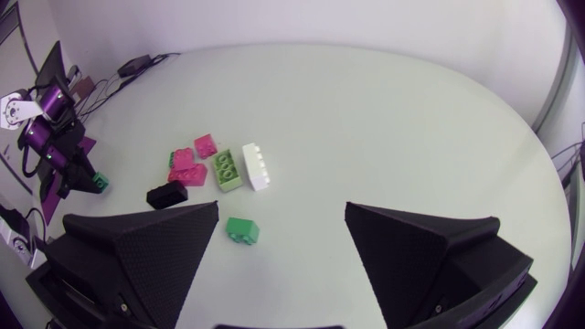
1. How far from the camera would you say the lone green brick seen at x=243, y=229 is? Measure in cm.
It's 21.9 cm away.
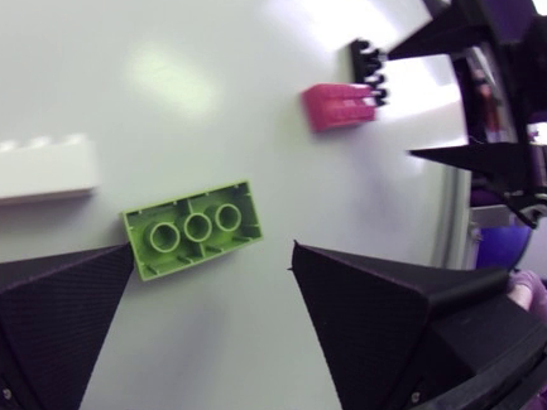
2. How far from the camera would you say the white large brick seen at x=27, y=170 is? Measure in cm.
It's 7.8 cm away.
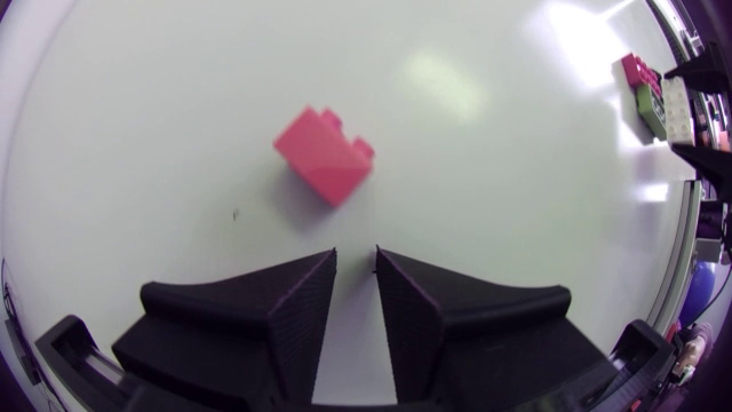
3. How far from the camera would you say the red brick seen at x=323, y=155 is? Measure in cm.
It's 8.7 cm away.
